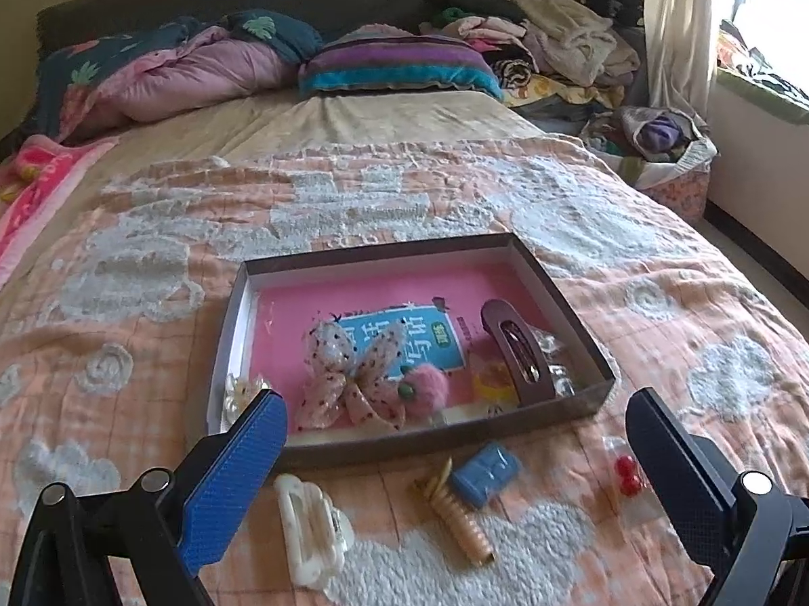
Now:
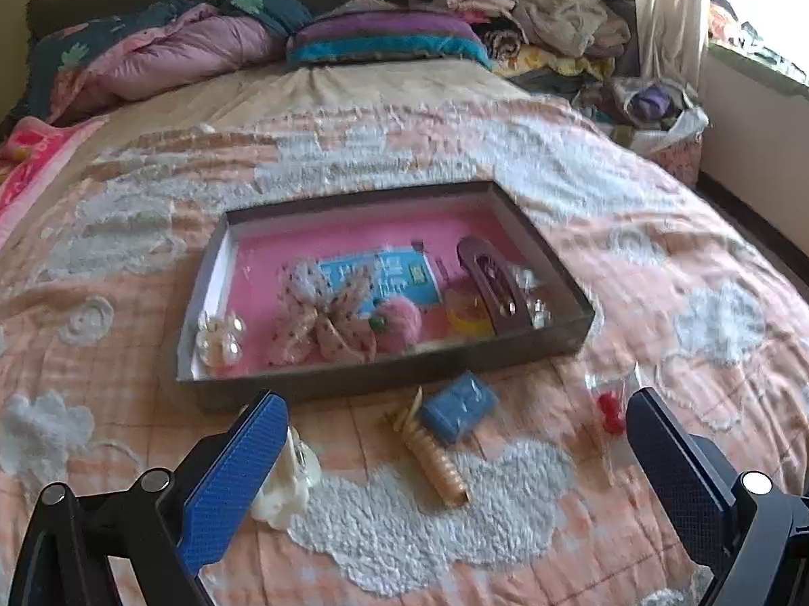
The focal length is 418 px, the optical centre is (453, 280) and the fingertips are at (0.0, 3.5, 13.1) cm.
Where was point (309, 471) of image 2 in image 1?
[344, 536]
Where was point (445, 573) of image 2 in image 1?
out of view
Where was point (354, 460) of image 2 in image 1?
[385, 524]
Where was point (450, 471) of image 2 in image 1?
[477, 535]
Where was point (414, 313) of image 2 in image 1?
[441, 382]
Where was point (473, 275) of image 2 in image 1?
[497, 340]
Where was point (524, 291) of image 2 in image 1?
[546, 356]
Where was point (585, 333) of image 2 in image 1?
[604, 397]
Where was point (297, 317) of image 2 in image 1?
[326, 383]
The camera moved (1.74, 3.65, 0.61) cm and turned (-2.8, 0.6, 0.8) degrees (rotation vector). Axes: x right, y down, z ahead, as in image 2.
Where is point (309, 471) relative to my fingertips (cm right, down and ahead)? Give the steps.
Match in image 1: (344, 536)
Lens distortion: too large to triangulate
Estimated depth ≈ 22.2 cm
Right of the camera ≈ -8.7 cm
Down from the camera ≈ 11.5 cm
Offset = (right, down, depth) - fingertips = (-8.7, 11.5, 22.2) - (0.0, 3.5, 13.1) = (-8.7, 8.0, 9.1) cm
If I closed now, would that point be between the fingertips? no
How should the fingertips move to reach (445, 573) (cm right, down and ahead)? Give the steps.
Match in image 1: out of view, so can't triangulate
Estimated depth ≈ 19.3 cm
Right of the camera ≈ -0.5 cm
Down from the camera ≈ 16.6 cm
Offset = (right, down, depth) - fingertips = (-0.5, 16.6, 19.3) - (0.0, 3.5, 13.1) = (-0.5, 13.1, 6.2) cm
If I closed now, would that point be between the fingertips? no
